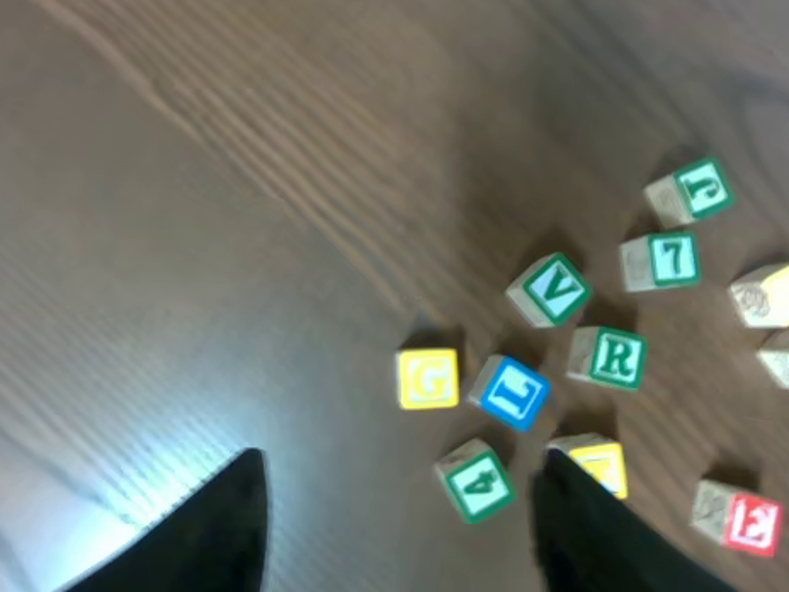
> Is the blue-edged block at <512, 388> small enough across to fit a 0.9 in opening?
No.
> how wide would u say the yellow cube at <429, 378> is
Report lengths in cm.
3.2 cm.
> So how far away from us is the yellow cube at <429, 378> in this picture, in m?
0.292 m.
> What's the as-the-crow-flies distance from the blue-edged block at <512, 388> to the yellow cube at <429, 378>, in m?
0.045 m.
